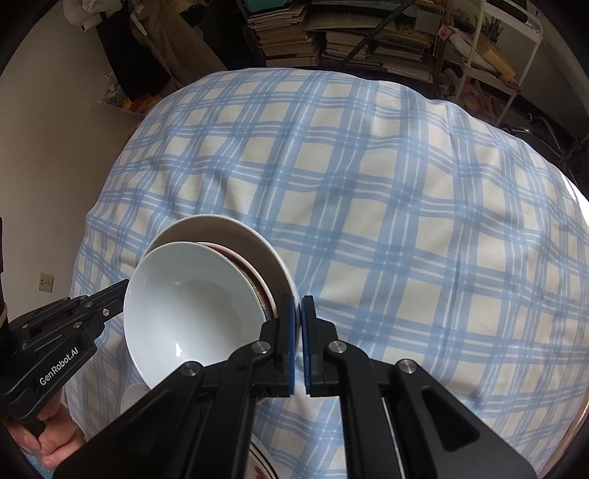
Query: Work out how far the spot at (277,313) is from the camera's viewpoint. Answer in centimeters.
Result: 11.8 centimeters
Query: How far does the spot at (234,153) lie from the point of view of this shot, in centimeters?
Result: 21.0 centimeters
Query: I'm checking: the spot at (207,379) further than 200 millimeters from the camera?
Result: no
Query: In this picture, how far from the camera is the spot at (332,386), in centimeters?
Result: 6.5 centimeters
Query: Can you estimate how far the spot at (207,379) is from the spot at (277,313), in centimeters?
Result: 5.8 centimeters
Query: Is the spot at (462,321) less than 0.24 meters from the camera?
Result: yes
